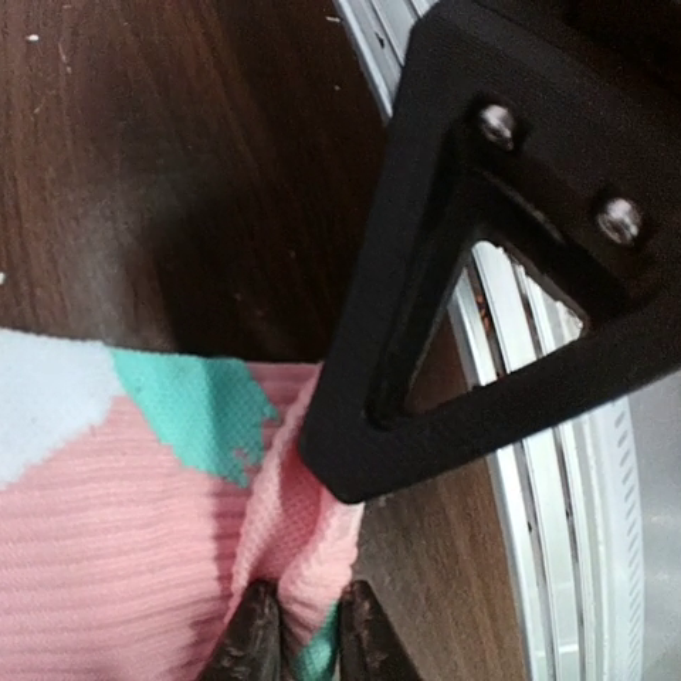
Gripper-to-pinched pink sock alignment offset, please. [cm] A rough figure will do. Write numbers in words. Left: four centimetres and up: three centimetres.
the depth at the pinched pink sock? [cm] A rough figure will do. Write numbers in words. Eight centimetres.
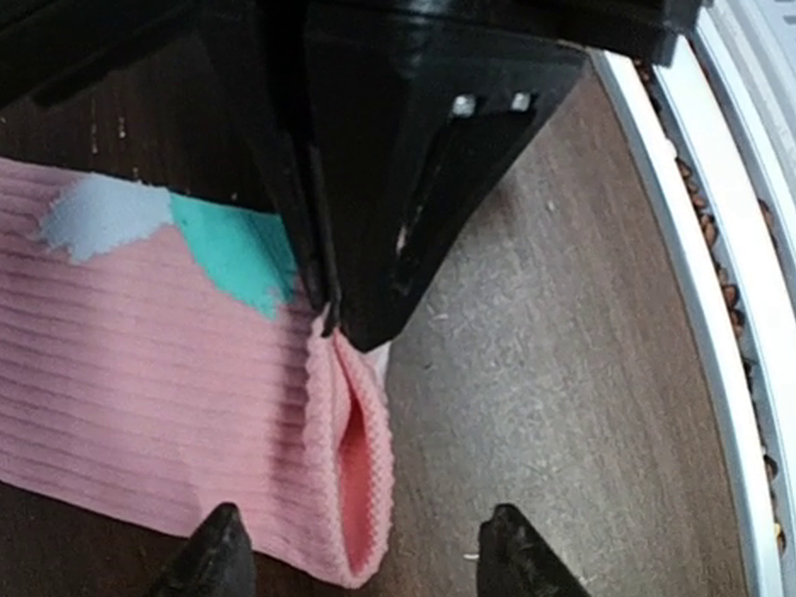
Gripper-to-pinched pink sock alignment offset, please. [cm] A rough figure will do. Write numbers in words. Left: seven centimetres and up: one centimetre.
the depth at the pinched pink sock? [cm] A rough figure will do. Write numbers in words. Thirteen centimetres.
